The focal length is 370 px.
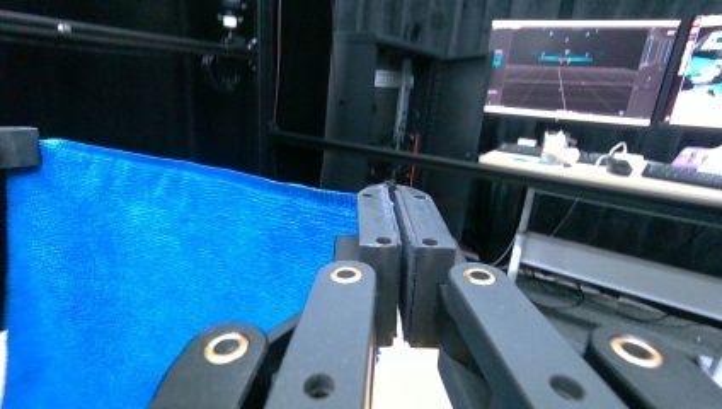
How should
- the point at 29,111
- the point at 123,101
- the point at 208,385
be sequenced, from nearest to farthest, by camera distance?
the point at 208,385
the point at 29,111
the point at 123,101

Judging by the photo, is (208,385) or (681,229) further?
(681,229)

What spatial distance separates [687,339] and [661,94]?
105.6 cm

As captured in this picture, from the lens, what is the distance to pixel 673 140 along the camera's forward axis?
154.7 cm

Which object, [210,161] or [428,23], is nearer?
[210,161]

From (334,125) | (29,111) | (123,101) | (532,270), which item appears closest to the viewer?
(29,111)

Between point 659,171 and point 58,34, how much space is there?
1707 millimetres

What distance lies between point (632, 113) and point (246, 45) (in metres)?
1.46

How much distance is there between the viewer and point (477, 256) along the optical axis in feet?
6.94

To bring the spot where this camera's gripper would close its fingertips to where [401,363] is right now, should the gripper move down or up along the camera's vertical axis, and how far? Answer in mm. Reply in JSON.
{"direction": "down", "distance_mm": 190}

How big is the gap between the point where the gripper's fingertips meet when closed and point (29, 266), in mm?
288

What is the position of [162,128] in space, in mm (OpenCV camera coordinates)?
(-704, -269, 1312)

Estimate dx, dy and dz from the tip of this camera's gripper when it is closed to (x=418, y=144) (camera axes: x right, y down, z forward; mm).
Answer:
(320, -349, 2000)

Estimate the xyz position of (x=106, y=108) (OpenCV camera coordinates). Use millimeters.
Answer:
(-800, -302, 1157)

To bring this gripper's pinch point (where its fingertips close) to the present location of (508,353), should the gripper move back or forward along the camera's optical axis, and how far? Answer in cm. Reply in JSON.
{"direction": "back", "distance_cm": 5.9}

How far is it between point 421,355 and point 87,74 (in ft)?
4.04

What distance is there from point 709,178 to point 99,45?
5.895 ft

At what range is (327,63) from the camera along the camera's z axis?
1.42 m

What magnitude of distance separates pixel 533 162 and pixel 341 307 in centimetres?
129.2

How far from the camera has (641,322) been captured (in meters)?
1.66

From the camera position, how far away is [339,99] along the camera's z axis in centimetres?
167.2

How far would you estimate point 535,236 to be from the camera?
1.59 m

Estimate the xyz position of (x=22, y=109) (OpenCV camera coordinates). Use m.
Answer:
(-0.912, -0.255, 0.994)

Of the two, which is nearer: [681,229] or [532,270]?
[681,229]

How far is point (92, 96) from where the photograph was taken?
1119mm

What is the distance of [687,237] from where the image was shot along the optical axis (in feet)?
5.30

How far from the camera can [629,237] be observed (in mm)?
1727
